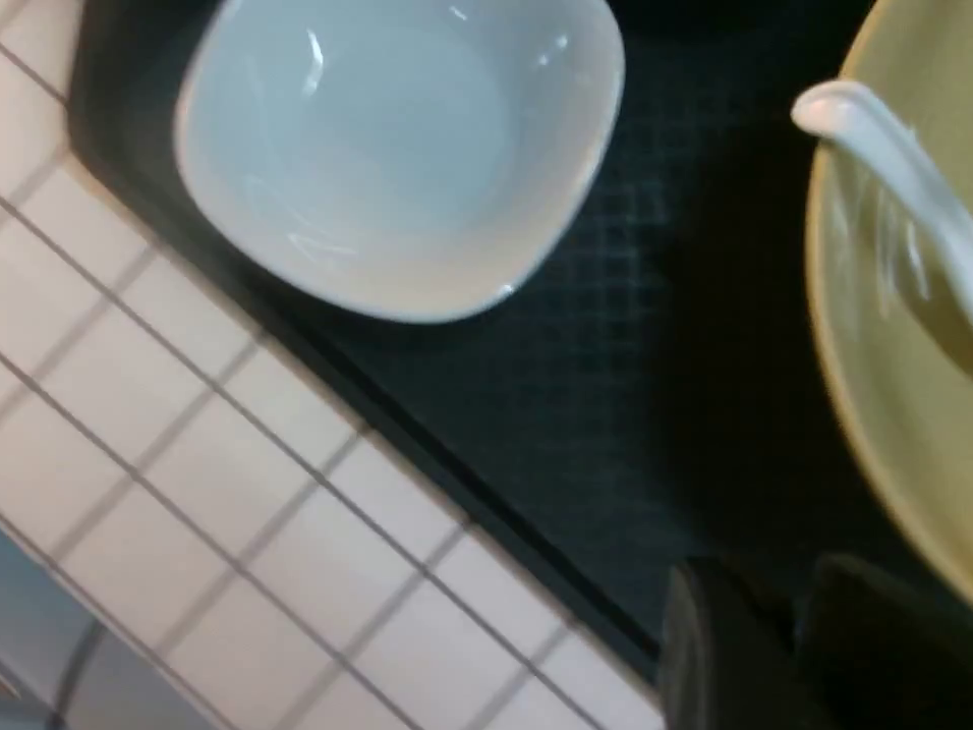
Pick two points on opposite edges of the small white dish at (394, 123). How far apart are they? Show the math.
Physical size ≈ 13.5 cm
Edge pixels: (178, 161), (599, 161)
Size in pixels = 599 - 178 = 421 px
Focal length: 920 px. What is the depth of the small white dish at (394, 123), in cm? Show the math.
Distance = focal length · physical size / size in pixels = 920 · 13.5 / 421 = 29.5 cm
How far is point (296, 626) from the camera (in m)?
0.321
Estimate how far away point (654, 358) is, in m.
0.313
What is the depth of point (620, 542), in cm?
31.2
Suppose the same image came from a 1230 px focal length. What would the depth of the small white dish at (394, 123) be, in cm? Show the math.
Distance = focal length · physical size / size in pixels = 1230 · 13.5 / 421 = 39.4 cm
